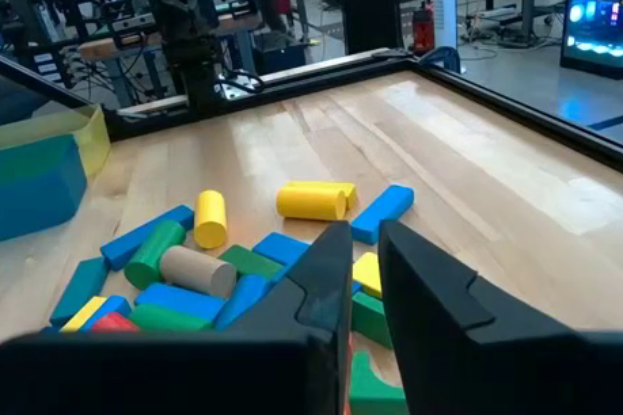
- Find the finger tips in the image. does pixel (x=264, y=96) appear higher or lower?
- In the image, pixel (x=264, y=96) appears higher than the finger tips.
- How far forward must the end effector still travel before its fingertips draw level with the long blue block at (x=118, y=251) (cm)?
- The long blue block at (x=118, y=251): 25.3 centimeters.
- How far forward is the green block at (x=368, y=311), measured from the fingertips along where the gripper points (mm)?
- 135 millimeters forward.
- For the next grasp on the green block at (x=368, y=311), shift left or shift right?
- I'm going with right.
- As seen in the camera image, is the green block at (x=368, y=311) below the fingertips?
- Yes.
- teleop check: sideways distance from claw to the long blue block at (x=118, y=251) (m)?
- Just about 0.192 meters left.
